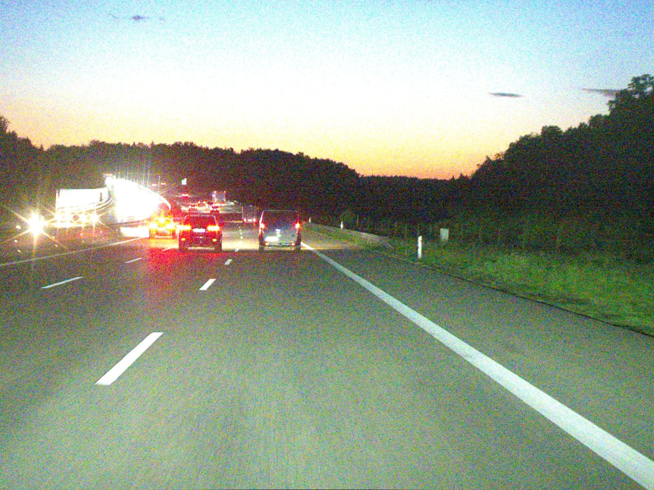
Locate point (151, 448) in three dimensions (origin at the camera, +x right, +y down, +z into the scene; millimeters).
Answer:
(-1193, 1383, 9532)

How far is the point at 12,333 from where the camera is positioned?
18.6 meters

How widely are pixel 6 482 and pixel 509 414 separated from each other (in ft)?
15.6

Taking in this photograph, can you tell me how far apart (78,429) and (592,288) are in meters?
22.4

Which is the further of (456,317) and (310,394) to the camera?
(456,317)

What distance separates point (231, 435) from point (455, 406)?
2592 millimetres

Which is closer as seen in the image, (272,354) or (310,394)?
(310,394)

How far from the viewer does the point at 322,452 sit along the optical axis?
944 centimetres

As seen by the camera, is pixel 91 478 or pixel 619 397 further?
pixel 619 397

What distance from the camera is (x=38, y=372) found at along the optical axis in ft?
46.4

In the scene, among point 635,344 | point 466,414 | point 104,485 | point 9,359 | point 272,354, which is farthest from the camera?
point 635,344

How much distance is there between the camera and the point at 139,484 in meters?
8.25

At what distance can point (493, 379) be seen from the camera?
1420 cm

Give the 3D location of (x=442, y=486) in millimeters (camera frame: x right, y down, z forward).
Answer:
(679, 1412, 8247)

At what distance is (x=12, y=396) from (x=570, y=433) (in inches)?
191

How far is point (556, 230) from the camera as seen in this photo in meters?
66.3

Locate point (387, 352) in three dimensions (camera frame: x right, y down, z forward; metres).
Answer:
(0.73, 1.28, 16.89)

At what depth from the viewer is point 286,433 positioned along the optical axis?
10.3 m

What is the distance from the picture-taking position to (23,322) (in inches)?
819

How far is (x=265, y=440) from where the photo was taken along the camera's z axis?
9933mm

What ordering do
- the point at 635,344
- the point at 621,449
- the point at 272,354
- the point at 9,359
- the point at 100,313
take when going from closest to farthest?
the point at 621,449
the point at 9,359
the point at 272,354
the point at 635,344
the point at 100,313

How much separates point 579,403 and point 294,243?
168ft

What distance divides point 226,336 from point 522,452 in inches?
377
